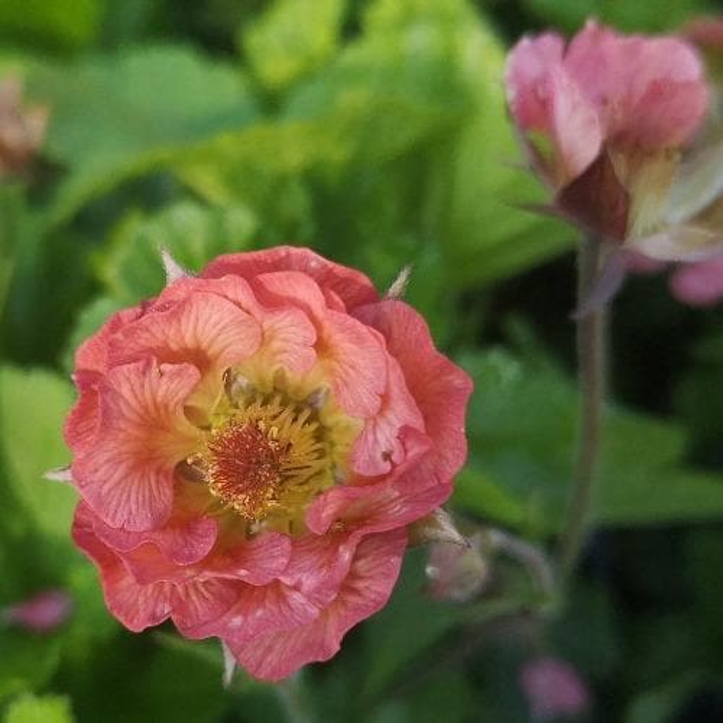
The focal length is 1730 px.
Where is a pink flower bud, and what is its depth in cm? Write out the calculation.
Position in the image: (608, 123)
Edges: (582, 31), (668, 253)
Apparent size = sqrt((668 - 582)**2 + (253 - 31)**2) = 238 px
Actual size ~ 2.6 cm
Depth = focal length * actual size / apparent size = 1730 * 2.6 / 238 = 18.9 cm
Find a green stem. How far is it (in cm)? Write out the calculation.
Position in the image: (586, 405)
Edges: (566, 579), (595, 237)
Apparent size = sqrt((595 - 566)**2 + (579 - 237)**2) = 343 px
Actual size ~ 4.0 cm
Depth = focal length * actual size / apparent size = 1730 * 4.0 / 343 = 20.2 cm
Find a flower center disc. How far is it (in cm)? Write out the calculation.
Position in the image: (268, 460)
Edges: (208, 483), (324, 437)
Apparent size = sqrt((324 - 208)**2 + (483 - 437)**2) = 125 px
Actual size ~ 1.3 cm
Depth = focal length * actual size / apparent size = 1730 * 1.3 / 125 = 18.0 cm
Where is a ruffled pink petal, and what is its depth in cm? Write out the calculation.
Position in the image: (425, 378)
Edges: (388, 301), (463, 463)
Apparent size = sqrt((463 - 388)**2 + (463 - 301)**2) = 179 px
Actual size ~ 1.7 cm
Depth = focal length * actual size / apparent size = 1730 * 1.7 / 179 = 16.4 cm
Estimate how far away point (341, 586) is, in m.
0.162
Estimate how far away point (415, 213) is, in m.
0.271
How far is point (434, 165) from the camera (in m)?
0.265
